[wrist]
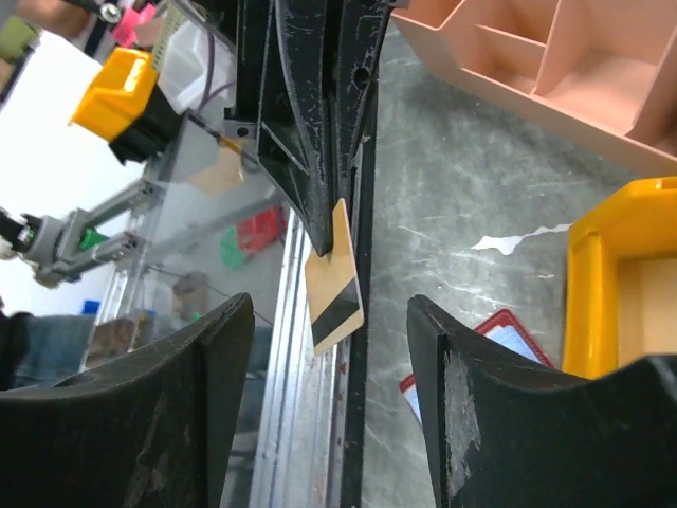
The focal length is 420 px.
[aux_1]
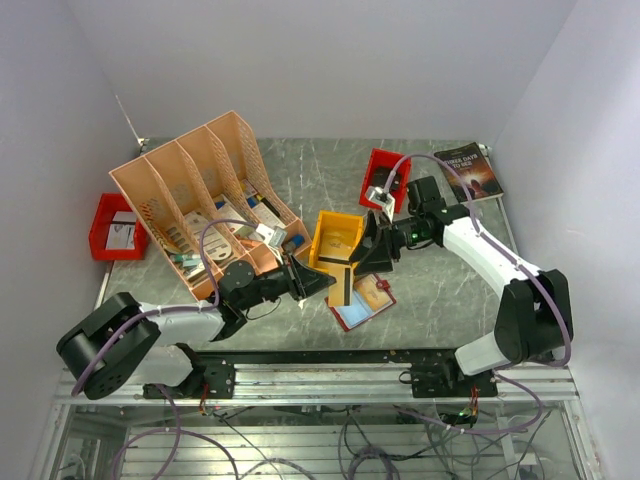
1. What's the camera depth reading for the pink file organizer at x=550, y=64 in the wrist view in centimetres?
30.6
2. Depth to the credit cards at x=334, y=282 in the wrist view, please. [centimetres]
17.9
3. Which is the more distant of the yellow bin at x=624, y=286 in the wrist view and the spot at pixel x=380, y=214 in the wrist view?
spot at pixel x=380, y=214 in the wrist view
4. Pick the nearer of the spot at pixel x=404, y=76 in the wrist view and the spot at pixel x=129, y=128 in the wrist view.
spot at pixel x=404, y=76 in the wrist view
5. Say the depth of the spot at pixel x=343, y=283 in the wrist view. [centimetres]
17.1
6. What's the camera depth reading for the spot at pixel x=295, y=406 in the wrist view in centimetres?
39.4
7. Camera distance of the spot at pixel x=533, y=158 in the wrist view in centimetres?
34.2
